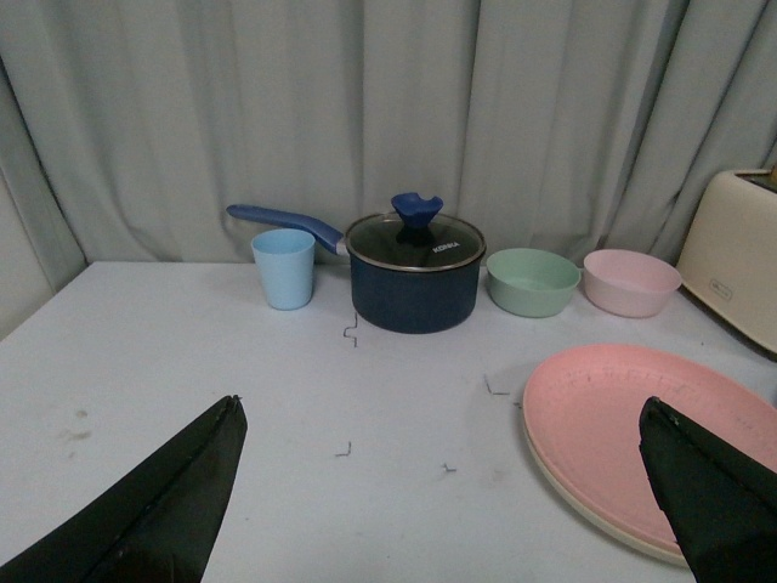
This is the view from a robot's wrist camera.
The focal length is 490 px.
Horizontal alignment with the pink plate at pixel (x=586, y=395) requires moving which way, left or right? For the pink plate at pixel (x=586, y=395), it's right.
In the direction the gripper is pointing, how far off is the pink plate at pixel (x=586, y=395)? Approx. 0.281 m.
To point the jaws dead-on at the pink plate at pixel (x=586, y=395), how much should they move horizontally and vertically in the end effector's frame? Move 0.185 m right and 0.247 m down.
